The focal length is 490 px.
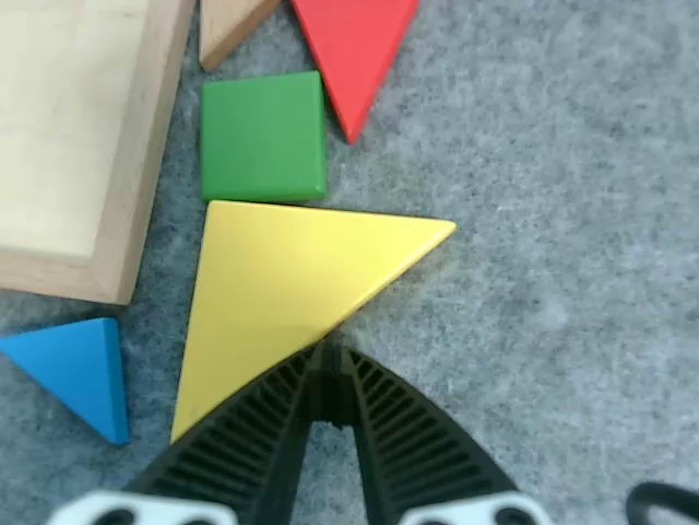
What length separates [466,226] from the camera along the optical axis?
5.49 inches

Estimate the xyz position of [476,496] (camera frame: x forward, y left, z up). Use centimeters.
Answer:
(7.9, -1.8, -3.7)

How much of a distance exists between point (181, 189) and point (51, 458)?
85 mm

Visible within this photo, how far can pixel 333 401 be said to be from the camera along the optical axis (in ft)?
0.385

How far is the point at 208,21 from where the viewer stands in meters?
0.146

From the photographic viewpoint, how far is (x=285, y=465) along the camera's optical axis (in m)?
0.091

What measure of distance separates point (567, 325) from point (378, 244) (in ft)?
0.183

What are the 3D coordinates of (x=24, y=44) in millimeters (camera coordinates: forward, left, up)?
(156, 107, 70)

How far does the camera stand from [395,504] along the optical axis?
7.7 centimetres

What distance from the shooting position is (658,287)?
0.133m

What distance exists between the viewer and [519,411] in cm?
13.2

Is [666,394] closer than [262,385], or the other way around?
[262,385]

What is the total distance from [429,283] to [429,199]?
24 millimetres

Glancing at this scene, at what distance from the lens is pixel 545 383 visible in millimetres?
132

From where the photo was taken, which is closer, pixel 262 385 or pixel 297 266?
pixel 262 385

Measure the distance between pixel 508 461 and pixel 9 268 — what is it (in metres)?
0.148

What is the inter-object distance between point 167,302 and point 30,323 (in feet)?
0.138

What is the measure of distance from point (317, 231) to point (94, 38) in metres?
0.098

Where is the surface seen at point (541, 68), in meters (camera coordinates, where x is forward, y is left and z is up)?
(0.144, -0.052, 0.057)

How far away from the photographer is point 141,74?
0.472 feet
